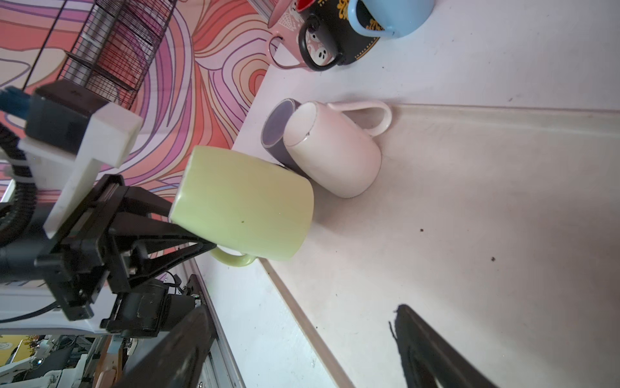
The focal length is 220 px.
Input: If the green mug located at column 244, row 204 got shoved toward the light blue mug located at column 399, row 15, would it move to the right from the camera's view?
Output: Yes.
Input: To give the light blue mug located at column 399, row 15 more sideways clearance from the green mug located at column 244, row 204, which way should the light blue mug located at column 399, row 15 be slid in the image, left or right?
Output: Right.
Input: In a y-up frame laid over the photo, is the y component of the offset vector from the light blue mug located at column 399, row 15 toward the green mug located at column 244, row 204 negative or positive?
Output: Negative.
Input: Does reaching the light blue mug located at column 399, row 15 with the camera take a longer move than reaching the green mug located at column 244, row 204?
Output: Yes.
